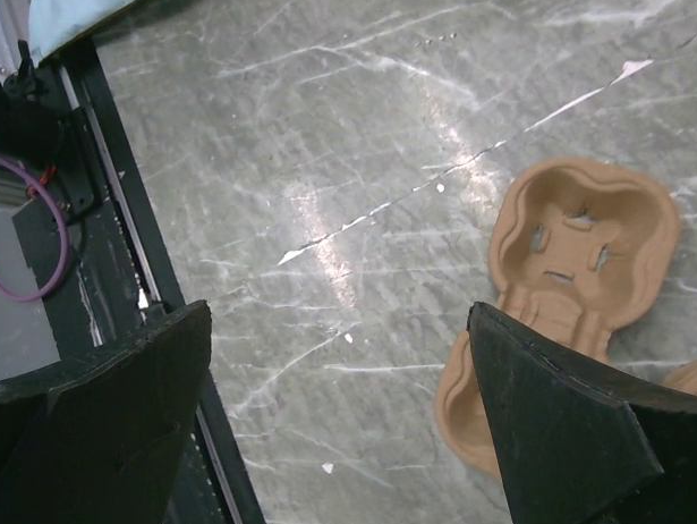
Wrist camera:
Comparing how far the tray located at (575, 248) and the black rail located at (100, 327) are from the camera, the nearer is the tray.
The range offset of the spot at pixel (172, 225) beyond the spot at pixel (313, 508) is 6.7 centimetres.
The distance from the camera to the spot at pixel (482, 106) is 35.0 centimetres.
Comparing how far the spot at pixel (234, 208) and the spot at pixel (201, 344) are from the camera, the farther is the spot at pixel (234, 208).
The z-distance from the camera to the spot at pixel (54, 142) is 46.8 centimetres.
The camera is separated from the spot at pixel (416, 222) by 36.0 centimetres.
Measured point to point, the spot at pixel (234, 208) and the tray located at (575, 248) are 29.0 centimetres apart.
